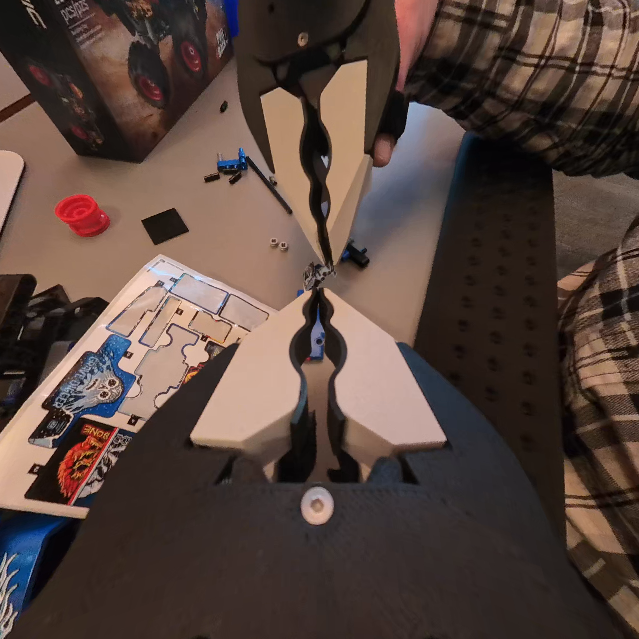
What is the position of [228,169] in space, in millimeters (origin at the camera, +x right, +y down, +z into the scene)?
(-95, -156, 280)

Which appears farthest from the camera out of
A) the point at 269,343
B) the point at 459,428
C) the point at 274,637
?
the point at 269,343

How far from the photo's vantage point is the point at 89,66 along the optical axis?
8.46 inches

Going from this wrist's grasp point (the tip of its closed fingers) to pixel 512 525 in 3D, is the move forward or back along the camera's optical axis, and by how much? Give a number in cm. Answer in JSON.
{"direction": "back", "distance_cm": 10.2}

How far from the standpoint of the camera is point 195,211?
0.848 feet

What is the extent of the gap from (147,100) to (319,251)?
0.270 m

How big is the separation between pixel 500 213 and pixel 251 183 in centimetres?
24.4

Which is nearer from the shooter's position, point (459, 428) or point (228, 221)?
point (459, 428)

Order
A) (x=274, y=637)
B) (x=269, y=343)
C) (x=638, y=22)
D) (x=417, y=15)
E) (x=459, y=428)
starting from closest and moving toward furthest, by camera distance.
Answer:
1. (x=274, y=637)
2. (x=459, y=428)
3. (x=269, y=343)
4. (x=417, y=15)
5. (x=638, y=22)

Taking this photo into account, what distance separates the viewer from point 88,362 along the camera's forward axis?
132 mm

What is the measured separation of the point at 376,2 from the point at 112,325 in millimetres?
205

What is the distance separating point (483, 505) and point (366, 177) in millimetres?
154

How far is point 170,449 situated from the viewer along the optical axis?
0.205 ft

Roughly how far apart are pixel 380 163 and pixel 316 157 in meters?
0.044

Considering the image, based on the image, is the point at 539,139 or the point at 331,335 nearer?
the point at 331,335

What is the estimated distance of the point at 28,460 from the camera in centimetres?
10.9

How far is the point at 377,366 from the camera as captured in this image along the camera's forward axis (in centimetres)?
8.5

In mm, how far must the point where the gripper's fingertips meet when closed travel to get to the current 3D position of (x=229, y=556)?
122

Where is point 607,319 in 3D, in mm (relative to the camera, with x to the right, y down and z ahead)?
(181, 0, 168)

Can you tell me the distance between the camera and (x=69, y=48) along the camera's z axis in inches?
7.95

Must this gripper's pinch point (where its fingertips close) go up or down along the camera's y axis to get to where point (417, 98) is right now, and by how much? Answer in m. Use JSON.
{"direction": "up", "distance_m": 0.167}

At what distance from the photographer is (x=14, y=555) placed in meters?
0.101

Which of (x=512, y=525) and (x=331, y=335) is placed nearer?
(x=512, y=525)

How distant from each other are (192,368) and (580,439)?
0.246 metres

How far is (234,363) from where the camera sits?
0.087 meters

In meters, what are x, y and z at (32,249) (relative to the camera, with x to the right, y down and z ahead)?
(-0.246, -0.060, 0.230)

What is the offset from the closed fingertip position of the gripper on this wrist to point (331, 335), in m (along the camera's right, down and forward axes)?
(0.005, 0.022, -0.048)
